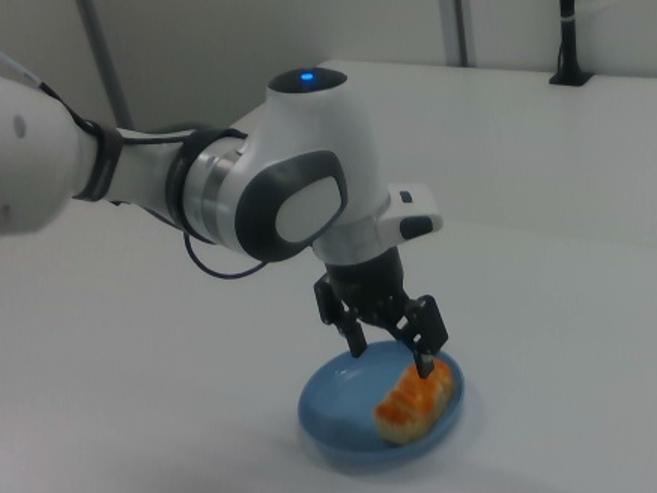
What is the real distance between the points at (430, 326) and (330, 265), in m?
0.119
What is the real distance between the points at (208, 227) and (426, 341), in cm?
25.9
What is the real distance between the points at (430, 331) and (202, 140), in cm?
29.1
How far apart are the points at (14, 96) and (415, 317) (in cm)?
44.1
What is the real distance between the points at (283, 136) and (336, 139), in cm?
4.9
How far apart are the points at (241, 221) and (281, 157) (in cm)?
6.4
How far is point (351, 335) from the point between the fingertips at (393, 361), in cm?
5.4
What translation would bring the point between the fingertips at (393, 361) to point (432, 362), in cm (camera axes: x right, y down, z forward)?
4.3, -0.3, -4.1
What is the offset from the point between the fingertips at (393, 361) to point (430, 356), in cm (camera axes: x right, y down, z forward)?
4.2, -0.9, -4.5
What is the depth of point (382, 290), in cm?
90.2
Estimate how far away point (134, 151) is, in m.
0.773
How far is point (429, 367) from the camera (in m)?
0.960
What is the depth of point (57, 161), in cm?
59.4
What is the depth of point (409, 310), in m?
0.920
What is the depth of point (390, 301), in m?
0.918
